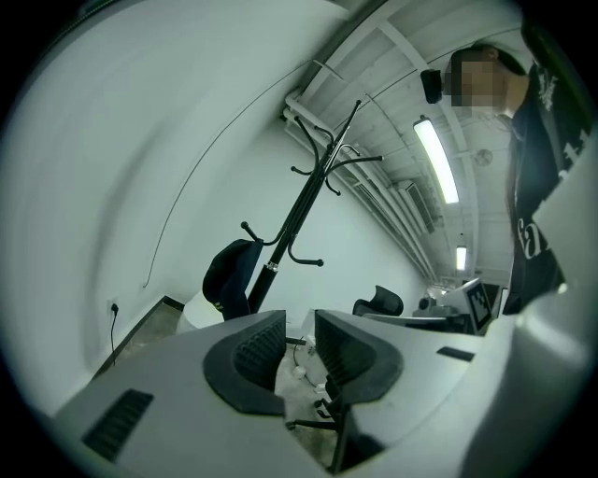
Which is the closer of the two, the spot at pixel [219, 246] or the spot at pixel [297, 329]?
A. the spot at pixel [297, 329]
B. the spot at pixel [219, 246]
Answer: B
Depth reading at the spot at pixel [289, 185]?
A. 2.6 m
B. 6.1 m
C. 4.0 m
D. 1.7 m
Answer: D
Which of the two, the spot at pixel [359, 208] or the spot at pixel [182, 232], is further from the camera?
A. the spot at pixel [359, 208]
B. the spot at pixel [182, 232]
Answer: A
